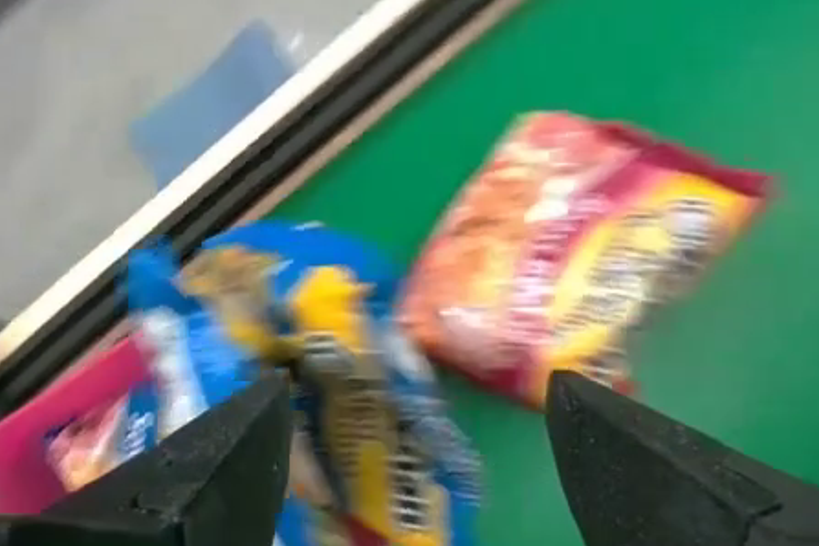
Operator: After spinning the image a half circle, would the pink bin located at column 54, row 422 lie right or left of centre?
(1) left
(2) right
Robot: 2
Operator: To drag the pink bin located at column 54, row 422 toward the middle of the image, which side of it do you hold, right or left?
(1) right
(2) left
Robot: 1
